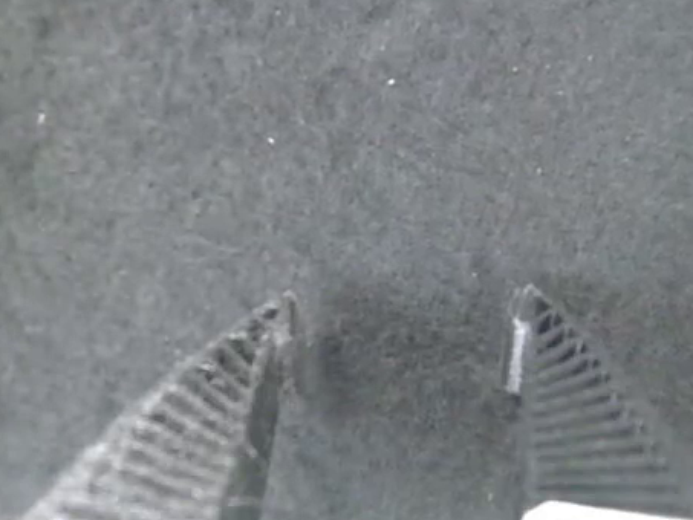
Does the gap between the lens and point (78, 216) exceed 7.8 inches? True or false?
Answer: False.
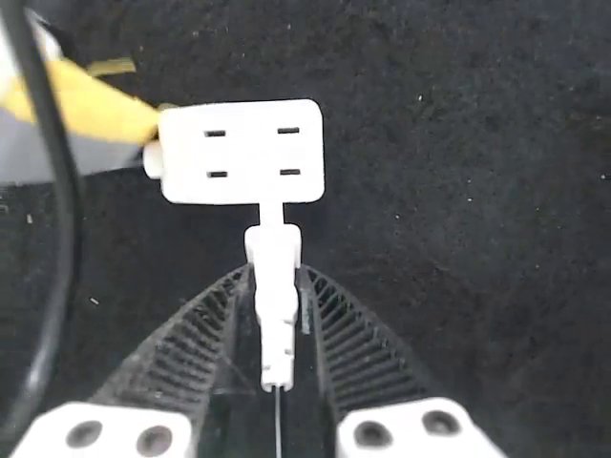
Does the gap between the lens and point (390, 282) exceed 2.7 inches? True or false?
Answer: True.
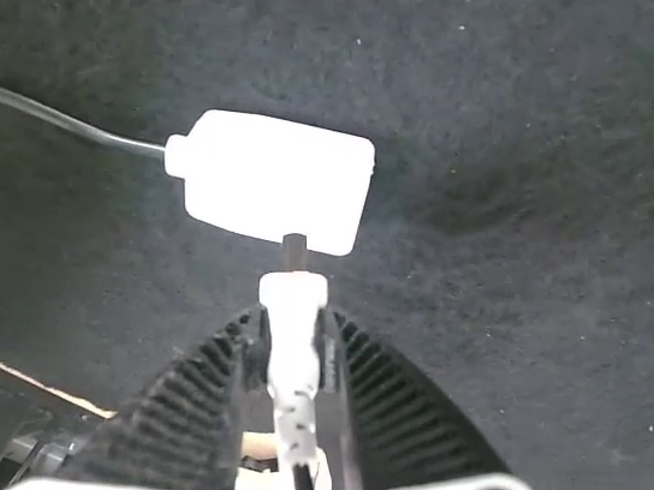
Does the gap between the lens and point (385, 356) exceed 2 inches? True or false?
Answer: True.
